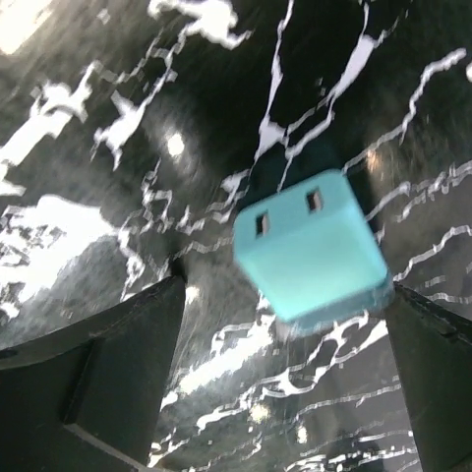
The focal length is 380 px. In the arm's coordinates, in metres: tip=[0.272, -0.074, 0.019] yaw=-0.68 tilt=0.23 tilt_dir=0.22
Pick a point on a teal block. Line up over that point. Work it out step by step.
Teal block: at (312, 247)
Where the gripper would land: (283, 289)
Offset right in the picture ~ 0.007 m
Offset up in the picture ~ 0.036 m
Picture right, in the arm's axes = (cos(yaw), sin(yaw)) = (cos(-0.68), sin(-0.68)) = (0.778, -0.629)
Picture up, in the arm's axes = (-sin(yaw), cos(yaw)) = (0.629, 0.778)
Move = offset right * picture right + offset up * picture up = 0.007 * (0.778, -0.629) + 0.036 * (0.629, 0.778) = (0.028, 0.024) m
Target = tip + move = (0.272, -0.074) + (0.028, 0.024) = (0.300, -0.050) m
Length of the move = sqrt(0.028**2 + 0.024**2) = 0.037 m
Lined up before moving (within 0.02 m)? 0.037 >= 0.02, so no
